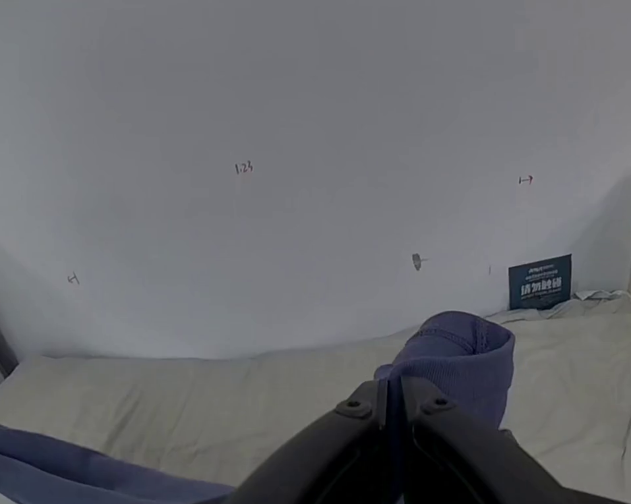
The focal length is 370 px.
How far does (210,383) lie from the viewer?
911mm

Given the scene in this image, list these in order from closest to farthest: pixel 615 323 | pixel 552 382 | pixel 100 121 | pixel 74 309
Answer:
pixel 552 382
pixel 615 323
pixel 100 121
pixel 74 309

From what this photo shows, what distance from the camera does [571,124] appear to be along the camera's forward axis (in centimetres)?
67.6

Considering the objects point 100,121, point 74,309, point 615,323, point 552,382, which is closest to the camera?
point 552,382

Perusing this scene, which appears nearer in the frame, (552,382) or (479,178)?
(552,382)

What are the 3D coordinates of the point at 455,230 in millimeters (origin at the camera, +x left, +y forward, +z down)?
(-319, 812, -48)

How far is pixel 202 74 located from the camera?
734 mm

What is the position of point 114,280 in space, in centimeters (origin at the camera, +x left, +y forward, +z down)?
(56.7, 97.3, 8.6)

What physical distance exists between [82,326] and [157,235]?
48.0 centimetres

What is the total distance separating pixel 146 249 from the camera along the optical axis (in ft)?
3.012

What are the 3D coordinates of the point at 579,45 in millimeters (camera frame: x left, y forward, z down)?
(-567, 598, -463)

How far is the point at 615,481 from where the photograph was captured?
0.369 metres

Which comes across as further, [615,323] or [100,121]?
[100,121]

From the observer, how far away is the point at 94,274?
3.201ft

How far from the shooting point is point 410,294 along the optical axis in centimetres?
88.9

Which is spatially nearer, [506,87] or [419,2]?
[419,2]

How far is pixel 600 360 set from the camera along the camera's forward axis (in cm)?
58.7

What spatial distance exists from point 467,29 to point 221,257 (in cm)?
75.6

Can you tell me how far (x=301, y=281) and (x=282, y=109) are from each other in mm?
397

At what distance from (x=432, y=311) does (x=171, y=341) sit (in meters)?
0.724

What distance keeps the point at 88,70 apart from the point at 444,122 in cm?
85.2

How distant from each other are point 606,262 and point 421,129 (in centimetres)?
63.8

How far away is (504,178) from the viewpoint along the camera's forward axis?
0.751m
